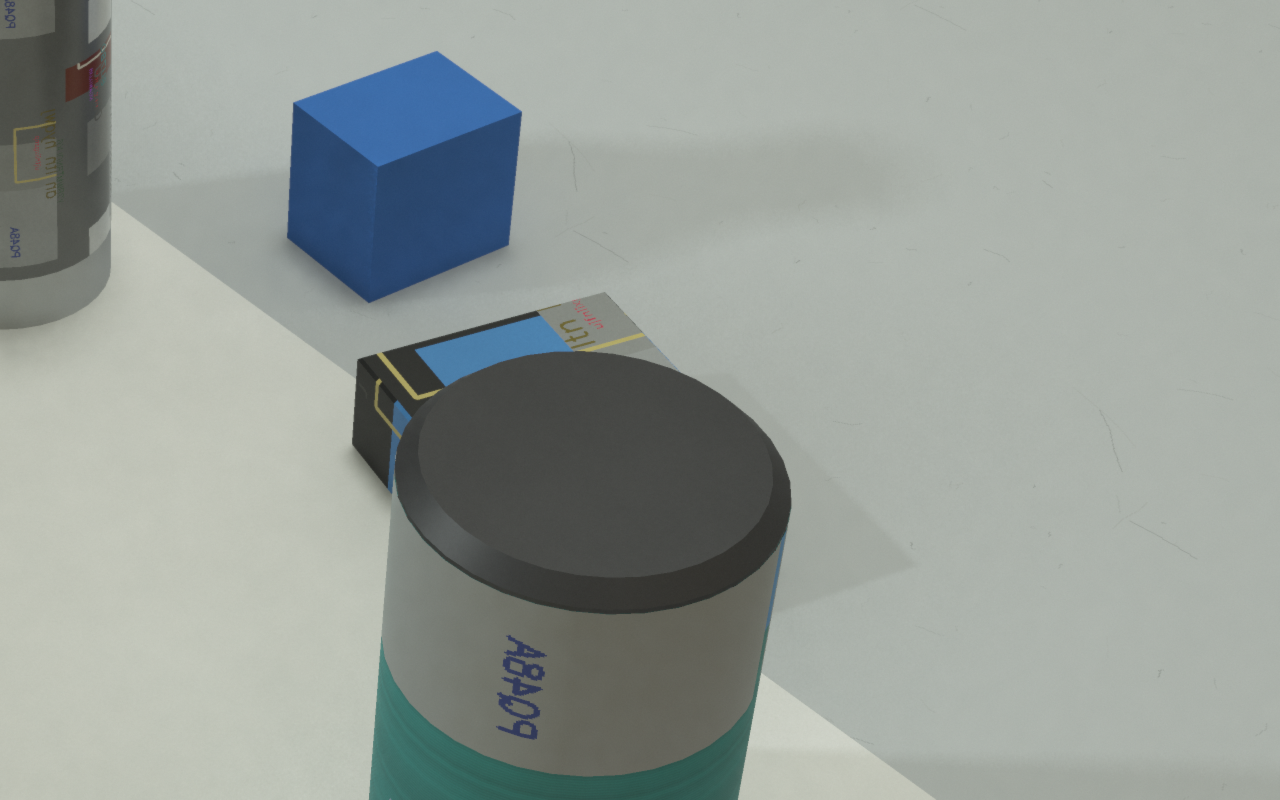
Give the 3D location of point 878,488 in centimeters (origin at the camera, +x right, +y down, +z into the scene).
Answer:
(5.8, 2.2, 73.5)

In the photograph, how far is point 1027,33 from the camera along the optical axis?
36.15 inches

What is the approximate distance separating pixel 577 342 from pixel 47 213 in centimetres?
13.3

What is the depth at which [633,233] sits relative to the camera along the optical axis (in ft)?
2.657

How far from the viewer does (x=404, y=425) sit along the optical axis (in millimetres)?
693

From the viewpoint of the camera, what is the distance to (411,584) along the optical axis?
0.548 m

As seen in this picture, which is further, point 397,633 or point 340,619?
point 340,619

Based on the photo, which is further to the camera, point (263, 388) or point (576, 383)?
point (263, 388)

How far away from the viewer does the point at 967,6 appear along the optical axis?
0.927 m

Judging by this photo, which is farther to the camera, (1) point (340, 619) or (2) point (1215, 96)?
(2) point (1215, 96)

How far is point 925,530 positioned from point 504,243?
0.148 metres

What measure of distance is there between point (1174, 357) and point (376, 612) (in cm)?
23.9

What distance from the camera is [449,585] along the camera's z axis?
0.537 m

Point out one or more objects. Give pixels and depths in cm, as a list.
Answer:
- block (402, 175): 75.4 cm

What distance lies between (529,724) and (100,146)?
25.0 cm

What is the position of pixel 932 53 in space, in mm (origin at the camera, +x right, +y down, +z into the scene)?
(88, -104, 902)

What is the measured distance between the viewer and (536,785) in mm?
554

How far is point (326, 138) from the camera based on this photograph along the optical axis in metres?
0.759
